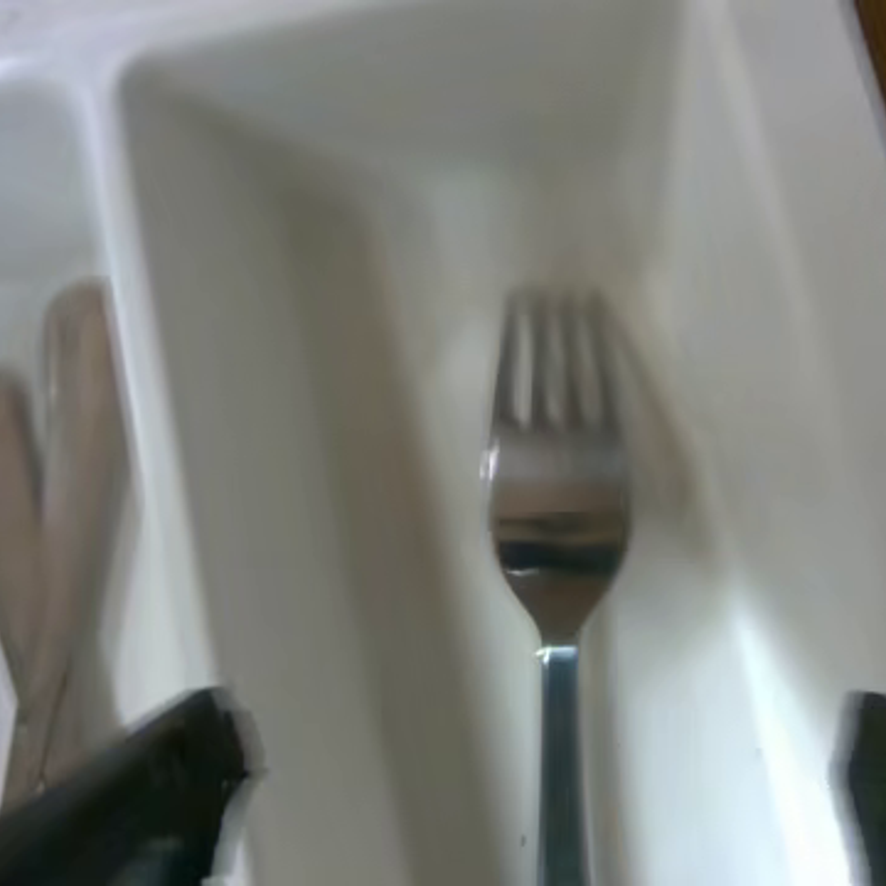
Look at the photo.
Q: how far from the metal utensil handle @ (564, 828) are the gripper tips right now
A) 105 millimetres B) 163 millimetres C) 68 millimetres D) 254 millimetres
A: C)
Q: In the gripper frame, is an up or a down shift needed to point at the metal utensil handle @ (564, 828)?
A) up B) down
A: B)
